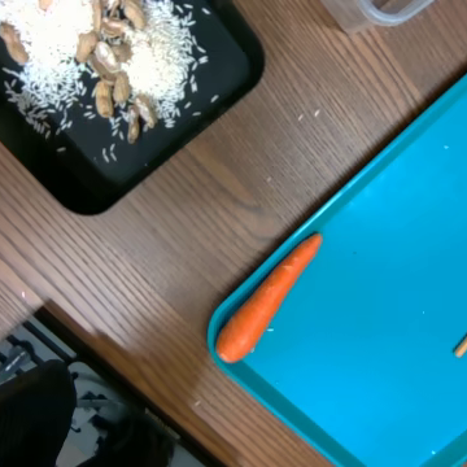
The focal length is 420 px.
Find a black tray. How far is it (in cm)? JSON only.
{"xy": [87, 182], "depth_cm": 34.1}
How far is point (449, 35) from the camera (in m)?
0.333
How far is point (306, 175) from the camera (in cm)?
35.4
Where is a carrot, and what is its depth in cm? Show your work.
Position in the image: (240, 335)
Endpoints: (221, 358), (321, 236)
Apparent size = sqrt((321 - 221)**2 + (358 - 236)**2) = 158 px
Actual size ~ 13.6 cm
Depth = focal length * actual size / apparent size = 420 * 13.6 / 158 = 36.2 cm
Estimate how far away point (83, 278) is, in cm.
36.3
